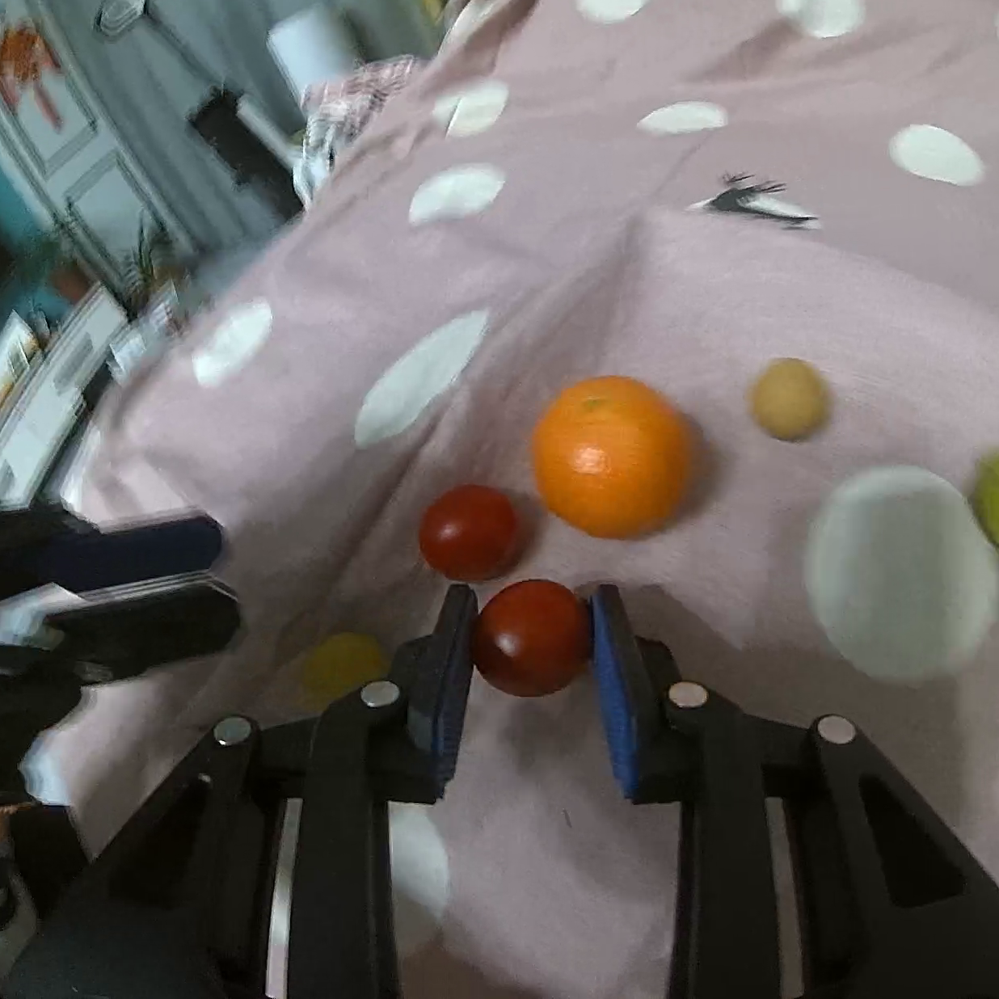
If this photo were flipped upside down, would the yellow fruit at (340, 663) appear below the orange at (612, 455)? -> no
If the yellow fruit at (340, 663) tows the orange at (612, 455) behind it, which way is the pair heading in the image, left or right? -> left
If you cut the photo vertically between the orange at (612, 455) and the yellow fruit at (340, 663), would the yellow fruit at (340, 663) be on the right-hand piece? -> no
